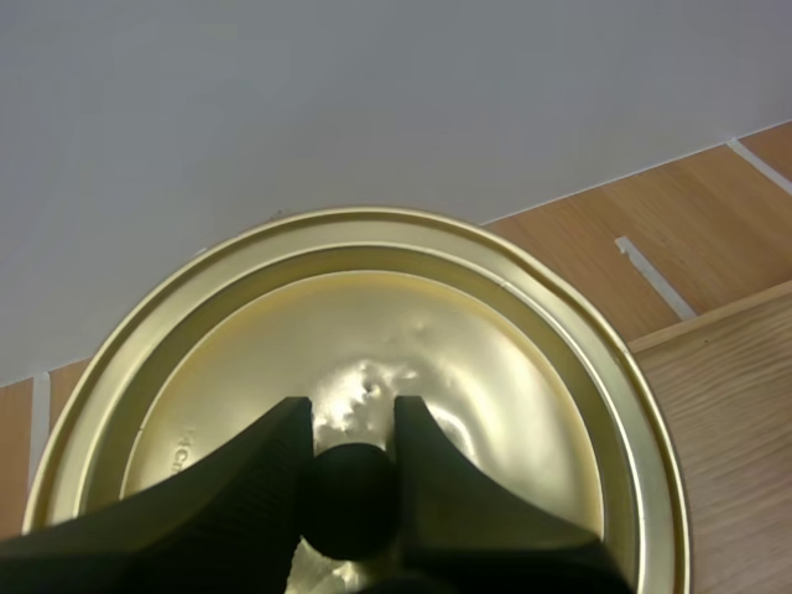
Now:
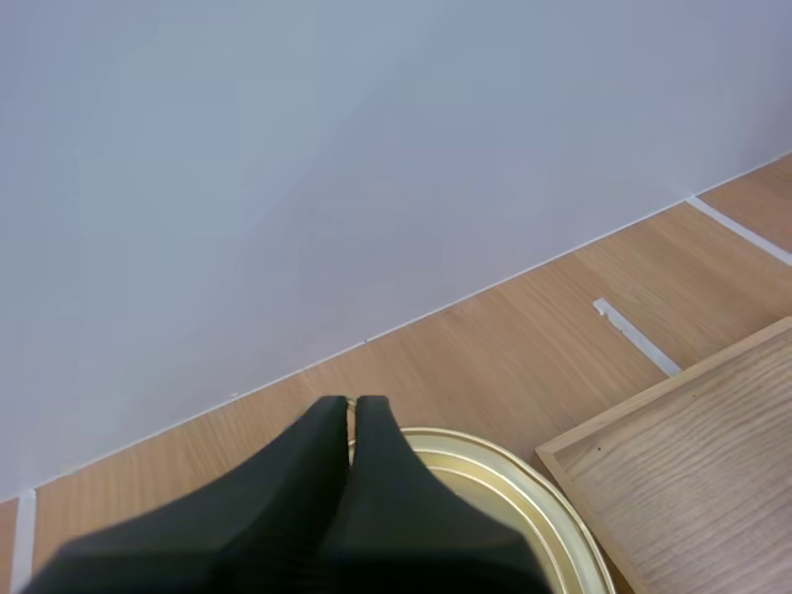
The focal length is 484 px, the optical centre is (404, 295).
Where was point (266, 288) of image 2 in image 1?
[285, 191]
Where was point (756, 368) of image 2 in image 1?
[773, 319]
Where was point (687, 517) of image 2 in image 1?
[683, 453]
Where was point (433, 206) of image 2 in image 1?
[466, 119]
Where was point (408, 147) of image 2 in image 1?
[448, 49]
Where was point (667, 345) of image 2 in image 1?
[685, 289]
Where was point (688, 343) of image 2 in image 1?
[707, 289]
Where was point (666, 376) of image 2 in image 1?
[680, 319]
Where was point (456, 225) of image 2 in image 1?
[486, 144]
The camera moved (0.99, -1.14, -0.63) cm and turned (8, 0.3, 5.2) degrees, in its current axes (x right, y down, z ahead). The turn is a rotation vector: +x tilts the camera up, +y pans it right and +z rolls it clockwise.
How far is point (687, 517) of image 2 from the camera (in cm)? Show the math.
Match in image 1: (683, 453)
Lens distortion: small
Corrected for the turn = (683, 453) rotated by (-8, -0.3, -5.2) degrees = (712, 503)
Shift in x = 712 − 687 = 25 px
Pixels from centre = 712 − 404 = 308 px
Depth = (focal length × move right − pixels from centre × move ahead) / shift = (484 × 0.99 − 308 × (-0.63)) / 25 = (479.16 − (-194.04)) / 25 = 673.2 / 25 = 26.9 cm
